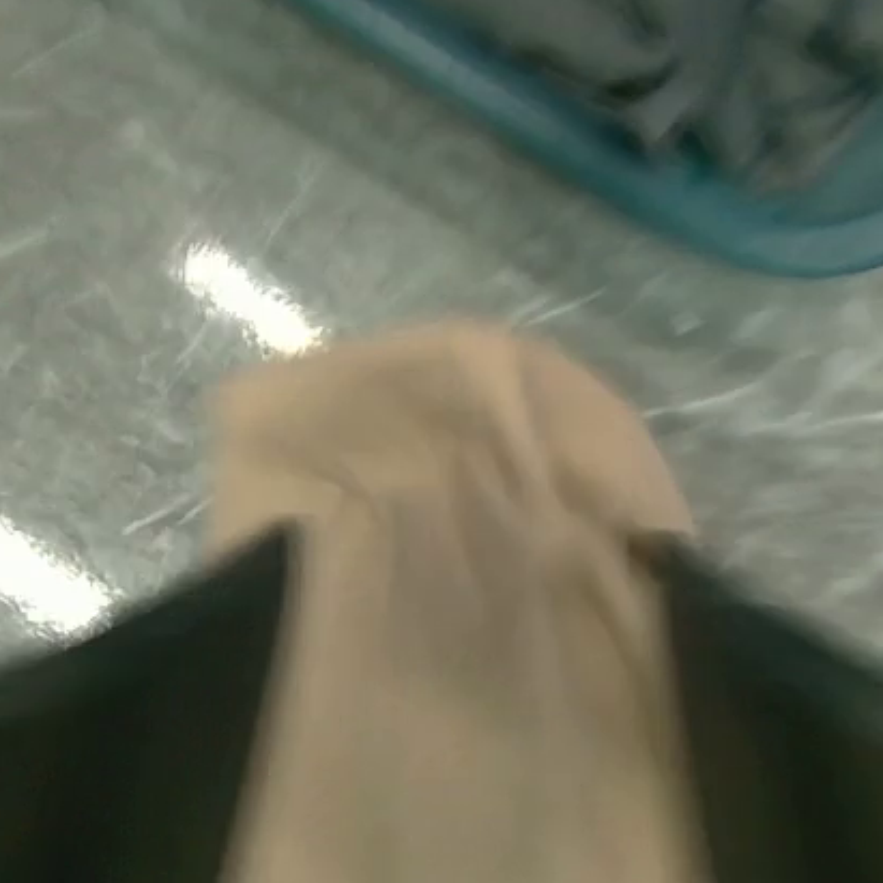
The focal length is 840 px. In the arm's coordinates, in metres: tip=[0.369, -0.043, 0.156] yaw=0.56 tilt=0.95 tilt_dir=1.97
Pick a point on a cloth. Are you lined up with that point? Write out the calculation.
Cloth: at (748, 41)
Where the gripper would land if it went straight down: (400, 515)
Error right in the picture: about 0.118 m
Error up in the picture: about 0.171 m
Picture right, in the arm's axes = (cos(yaw), sin(yaw)) = (cos(0.56), sin(0.56)) = (0.847, 0.531)
Picture up, in the arm's axes = (-sin(yaw), cos(yaw)) = (-0.531, 0.847)
Move = error right * picture right + error up * picture up = 0.118 * (0.847, 0.531) + 0.171 * (-0.531, 0.847) = (0.009, 0.207) m
New position = tip + move = (0.369, -0.043) + (0.009, 0.207) = (0.378, 0.164) m
Distance to move = sqrt(0.009^2 + 0.207^2) = 0.207 m
Lined up (within 0.02 m)? 0.207 >= 0.02, so no
